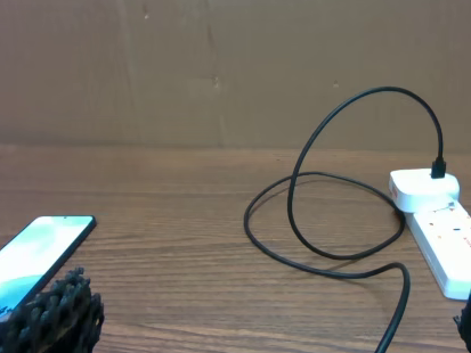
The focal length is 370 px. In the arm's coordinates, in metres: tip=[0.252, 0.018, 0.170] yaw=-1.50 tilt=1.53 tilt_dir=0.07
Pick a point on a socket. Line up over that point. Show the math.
Socket: at (451, 239)
Where the gripper would land: below the picture
Error right in the picture ≈ 0.153 m
Error up in the picture ≈ 0.220 m
Picture right, in the arm's axes = (cos(yaw), sin(yaw)) = (cos(-1.50), sin(-1.50)) = (0.071, -0.997)
Picture up, in the arm's axes = (-sin(yaw), cos(yaw)) = (0.997, 0.071)
Move = error right · picture right + error up · picture up = 0.153 · (0.071, -0.997) + 0.220 · (0.997, 0.071) = (0.230, -0.137) m
Target = tip + move = (0.252, 0.018) + (0.230, -0.137) = (0.482, -0.119) m
Distance to move = √(0.230² + (-0.137)²) = 0.268 m
Lined up to begin with (within 0.02 m)? 0.268 ≥ 0.02, so no
